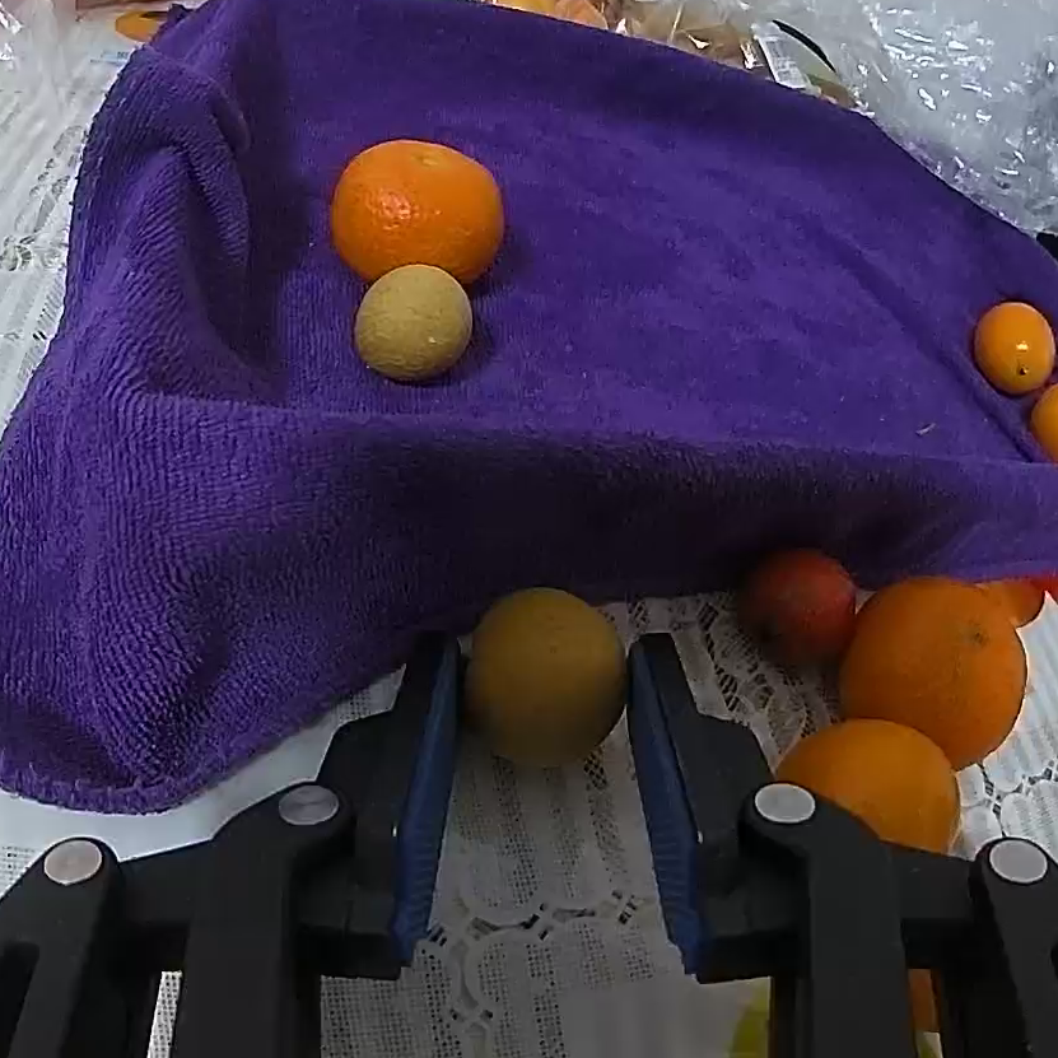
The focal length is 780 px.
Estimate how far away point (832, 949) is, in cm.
5.6
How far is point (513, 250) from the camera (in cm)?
20.6
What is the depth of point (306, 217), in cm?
18.9
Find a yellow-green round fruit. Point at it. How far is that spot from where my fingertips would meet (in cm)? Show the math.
Where the fingertips would meet: at (539, 661), depth ≈ 13.1 cm
Yellow-green round fruit: at (545, 676), depth ≈ 11.1 cm
Forward = object depth - fingertip depth = 11.1 - 13.1 = -2.0 cm
Right of the fingertips ≈ 0.1 cm
Down from the fingertips ≈ -0.3 cm
Straight-line distance = √(forward² + right² + down²) = √((-2.0)² + 0.1² + (-0.3)²) = 2.0 cm
